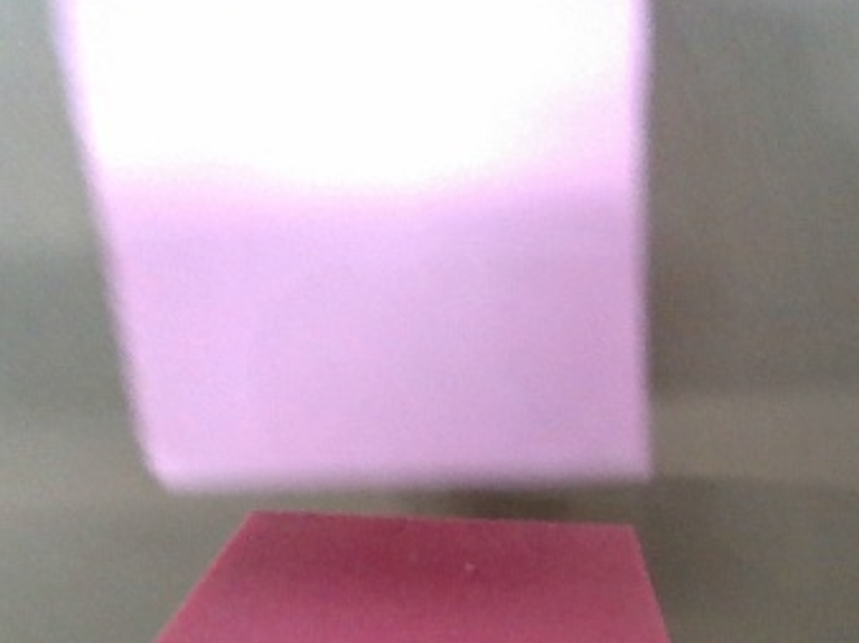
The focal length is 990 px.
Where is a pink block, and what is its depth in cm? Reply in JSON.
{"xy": [362, 141], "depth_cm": 10.3}
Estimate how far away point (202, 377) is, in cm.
11.5
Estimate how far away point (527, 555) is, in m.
0.142
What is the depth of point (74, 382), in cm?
18.2
